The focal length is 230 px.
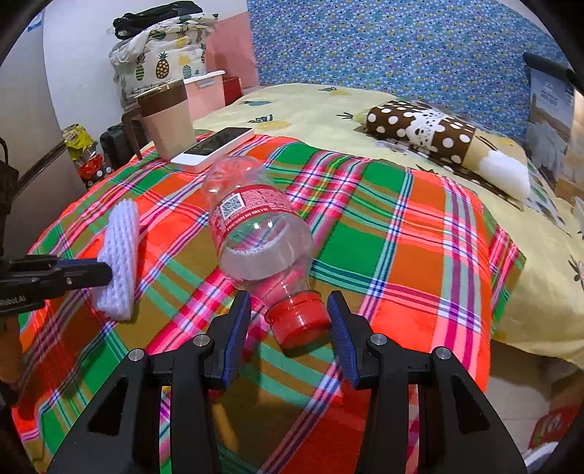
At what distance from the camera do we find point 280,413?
98 mm

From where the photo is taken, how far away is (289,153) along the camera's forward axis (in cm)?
27.5

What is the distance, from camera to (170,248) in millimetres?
181

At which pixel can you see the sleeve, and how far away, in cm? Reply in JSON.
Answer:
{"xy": [122, 248], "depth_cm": 14.7}

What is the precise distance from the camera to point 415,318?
0.125 metres

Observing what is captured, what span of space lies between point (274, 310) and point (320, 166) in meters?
0.185

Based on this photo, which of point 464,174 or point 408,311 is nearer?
point 408,311

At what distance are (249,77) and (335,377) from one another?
1.585 metres

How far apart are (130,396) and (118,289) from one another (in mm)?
116

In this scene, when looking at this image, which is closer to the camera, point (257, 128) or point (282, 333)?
point (282, 333)

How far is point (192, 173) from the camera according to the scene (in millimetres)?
285

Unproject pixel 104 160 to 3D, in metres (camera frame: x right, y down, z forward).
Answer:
(-0.942, -0.428, 0.821)

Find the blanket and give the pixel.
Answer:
[504, 262]

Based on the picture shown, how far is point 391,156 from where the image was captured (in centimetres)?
46.1

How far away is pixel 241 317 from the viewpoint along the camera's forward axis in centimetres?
9.5

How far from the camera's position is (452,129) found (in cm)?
38.4

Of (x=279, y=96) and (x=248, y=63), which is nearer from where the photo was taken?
(x=279, y=96)

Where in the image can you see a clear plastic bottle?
(256, 233)

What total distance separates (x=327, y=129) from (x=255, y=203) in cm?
55.8

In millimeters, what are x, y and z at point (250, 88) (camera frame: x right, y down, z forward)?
(-236, -1007, 1198)
